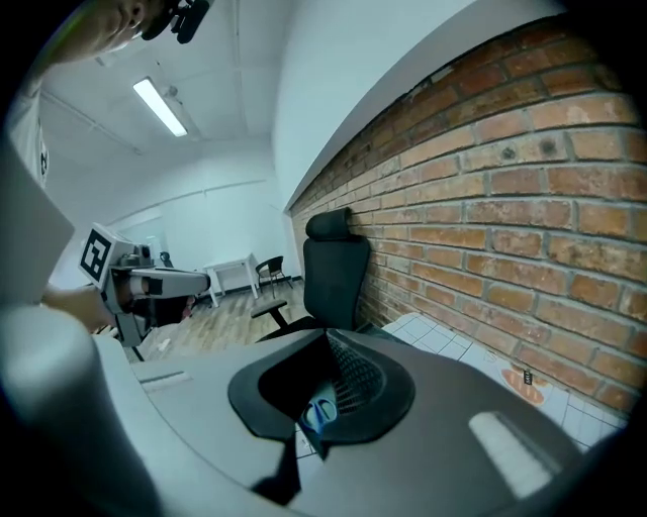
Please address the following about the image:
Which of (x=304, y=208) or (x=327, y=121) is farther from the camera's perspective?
(x=304, y=208)

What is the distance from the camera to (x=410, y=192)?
0.407m

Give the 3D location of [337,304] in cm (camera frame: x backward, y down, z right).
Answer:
(-78.9, 26.1, 6.7)

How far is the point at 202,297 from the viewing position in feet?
8.296

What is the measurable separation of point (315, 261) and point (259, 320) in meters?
1.509

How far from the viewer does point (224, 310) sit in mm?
2186

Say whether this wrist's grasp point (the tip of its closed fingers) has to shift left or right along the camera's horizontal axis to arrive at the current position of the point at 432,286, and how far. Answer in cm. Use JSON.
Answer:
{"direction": "right", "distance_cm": 33.1}

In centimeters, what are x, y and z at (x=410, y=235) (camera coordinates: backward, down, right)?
(-44.7, -6.3, 27.5)

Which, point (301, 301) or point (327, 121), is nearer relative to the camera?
point (327, 121)

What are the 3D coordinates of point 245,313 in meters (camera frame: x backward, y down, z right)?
(-2.079, 0.881, -1.203)

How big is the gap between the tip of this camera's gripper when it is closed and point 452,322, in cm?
46.1

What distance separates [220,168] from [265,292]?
256.9 cm

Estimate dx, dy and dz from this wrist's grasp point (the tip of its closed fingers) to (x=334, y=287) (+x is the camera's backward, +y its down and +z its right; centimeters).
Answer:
(-70.6, 11.9, 5.8)

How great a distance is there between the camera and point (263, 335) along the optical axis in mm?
1578

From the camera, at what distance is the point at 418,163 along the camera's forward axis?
13.86 inches

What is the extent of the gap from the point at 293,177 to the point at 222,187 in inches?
84.12

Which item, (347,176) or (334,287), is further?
(334,287)

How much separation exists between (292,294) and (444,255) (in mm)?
2454

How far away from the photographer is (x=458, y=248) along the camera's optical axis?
305 mm

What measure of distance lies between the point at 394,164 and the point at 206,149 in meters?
3.579

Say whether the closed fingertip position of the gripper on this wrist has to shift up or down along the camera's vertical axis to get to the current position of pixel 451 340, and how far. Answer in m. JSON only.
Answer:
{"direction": "down", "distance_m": 0.179}

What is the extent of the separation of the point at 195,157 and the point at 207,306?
9.586 feet

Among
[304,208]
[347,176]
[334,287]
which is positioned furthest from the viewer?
[304,208]

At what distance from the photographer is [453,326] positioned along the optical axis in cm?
33.7

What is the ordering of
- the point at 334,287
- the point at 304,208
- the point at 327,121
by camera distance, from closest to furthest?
the point at 327,121 → the point at 334,287 → the point at 304,208

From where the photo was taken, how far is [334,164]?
80.7 cm

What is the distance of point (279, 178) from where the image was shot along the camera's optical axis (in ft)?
7.154
